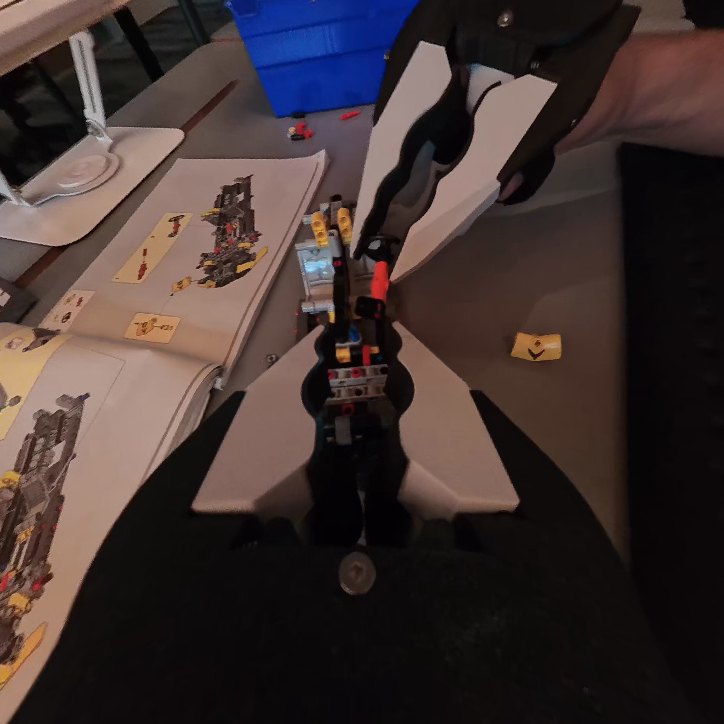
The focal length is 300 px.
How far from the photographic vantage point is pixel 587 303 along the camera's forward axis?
0.206m

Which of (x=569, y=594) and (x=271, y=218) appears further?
(x=271, y=218)

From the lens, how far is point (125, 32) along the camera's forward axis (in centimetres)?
161.5

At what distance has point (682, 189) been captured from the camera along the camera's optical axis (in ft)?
0.713

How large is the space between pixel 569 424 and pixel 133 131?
0.614 m

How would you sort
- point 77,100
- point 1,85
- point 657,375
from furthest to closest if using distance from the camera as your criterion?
point 77,100, point 1,85, point 657,375

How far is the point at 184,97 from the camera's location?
463mm

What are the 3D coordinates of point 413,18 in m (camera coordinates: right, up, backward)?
(0.024, 0.164, -0.145)

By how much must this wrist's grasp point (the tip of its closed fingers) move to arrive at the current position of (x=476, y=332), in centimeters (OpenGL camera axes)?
(7.8, 0.5, -5.4)

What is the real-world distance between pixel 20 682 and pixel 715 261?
437mm

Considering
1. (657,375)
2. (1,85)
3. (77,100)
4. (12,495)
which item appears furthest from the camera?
(77,100)

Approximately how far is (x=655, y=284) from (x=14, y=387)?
42.3 cm

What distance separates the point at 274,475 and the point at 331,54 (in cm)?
44.8

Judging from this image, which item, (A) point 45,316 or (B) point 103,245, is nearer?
(A) point 45,316

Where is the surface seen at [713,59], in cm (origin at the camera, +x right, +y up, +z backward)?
(19.8, 17.1, -17.2)

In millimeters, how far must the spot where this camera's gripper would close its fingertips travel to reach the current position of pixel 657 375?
160

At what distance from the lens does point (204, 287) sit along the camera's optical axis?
0.255m

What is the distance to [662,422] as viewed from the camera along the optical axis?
15.0 cm

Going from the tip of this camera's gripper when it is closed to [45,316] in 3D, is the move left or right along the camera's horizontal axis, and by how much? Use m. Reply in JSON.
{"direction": "left", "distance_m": 0.280}

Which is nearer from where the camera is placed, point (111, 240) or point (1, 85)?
point (111, 240)

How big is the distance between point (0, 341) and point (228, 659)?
0.305 meters

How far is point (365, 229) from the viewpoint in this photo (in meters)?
0.159

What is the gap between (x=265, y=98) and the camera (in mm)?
426

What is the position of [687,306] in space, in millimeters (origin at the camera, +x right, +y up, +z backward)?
(186, 32, -174)

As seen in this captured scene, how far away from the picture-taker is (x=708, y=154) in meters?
0.217

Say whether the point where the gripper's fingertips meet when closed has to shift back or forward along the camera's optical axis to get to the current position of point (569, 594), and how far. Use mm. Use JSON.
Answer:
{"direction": "back", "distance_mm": 102}

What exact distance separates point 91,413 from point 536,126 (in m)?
0.292
